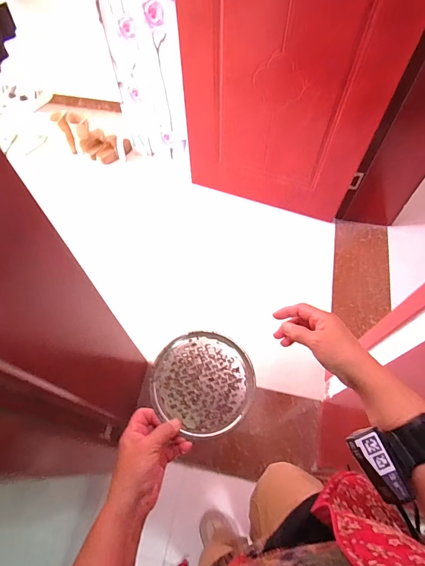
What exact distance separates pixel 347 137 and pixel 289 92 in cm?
28.6

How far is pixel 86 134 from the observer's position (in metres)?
1.940

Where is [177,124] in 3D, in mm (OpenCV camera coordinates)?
(-189, -849, 1769)

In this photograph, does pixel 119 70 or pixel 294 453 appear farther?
pixel 119 70

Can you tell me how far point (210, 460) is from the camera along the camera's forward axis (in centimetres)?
120.9

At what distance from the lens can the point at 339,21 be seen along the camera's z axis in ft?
3.335

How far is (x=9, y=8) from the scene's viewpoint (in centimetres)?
170.4

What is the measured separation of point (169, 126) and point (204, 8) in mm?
690

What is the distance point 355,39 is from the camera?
102.7 cm

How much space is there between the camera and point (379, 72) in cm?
106.5

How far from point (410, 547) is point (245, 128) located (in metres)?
1.500

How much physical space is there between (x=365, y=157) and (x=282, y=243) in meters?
0.582

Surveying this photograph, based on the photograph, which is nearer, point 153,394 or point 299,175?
point 153,394

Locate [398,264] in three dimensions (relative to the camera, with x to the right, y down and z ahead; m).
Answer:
(0.975, -0.099, 1.726)

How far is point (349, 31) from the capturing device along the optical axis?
1024 millimetres

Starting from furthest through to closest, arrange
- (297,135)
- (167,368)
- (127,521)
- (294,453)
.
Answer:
1. (297,135)
2. (294,453)
3. (167,368)
4. (127,521)

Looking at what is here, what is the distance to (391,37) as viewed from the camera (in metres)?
0.974

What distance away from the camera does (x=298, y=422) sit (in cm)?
125.6

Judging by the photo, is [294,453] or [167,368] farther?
[294,453]

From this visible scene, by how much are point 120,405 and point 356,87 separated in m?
1.310

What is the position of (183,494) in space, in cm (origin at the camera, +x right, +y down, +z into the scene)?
(-10.5, 75.6, 117.6)

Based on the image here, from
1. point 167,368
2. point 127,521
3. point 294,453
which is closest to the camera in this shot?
point 127,521

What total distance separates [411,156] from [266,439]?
52.82 inches
